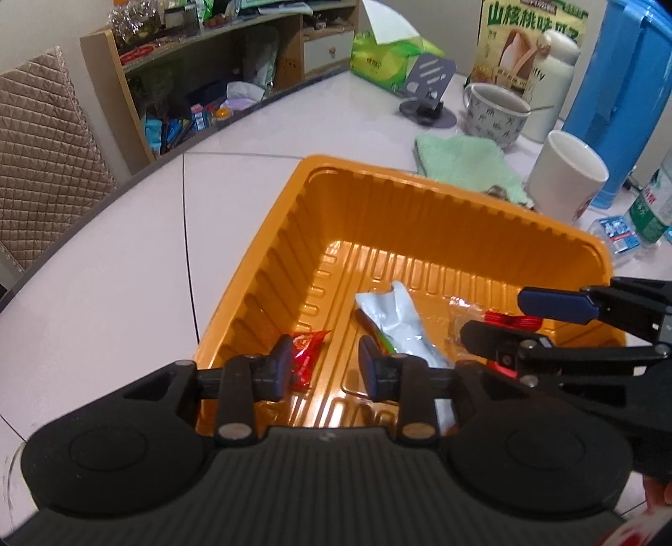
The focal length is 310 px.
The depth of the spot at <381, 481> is 1.8 in.
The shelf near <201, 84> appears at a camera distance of 39.1 in.
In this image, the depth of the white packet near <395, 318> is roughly 7.8 in.
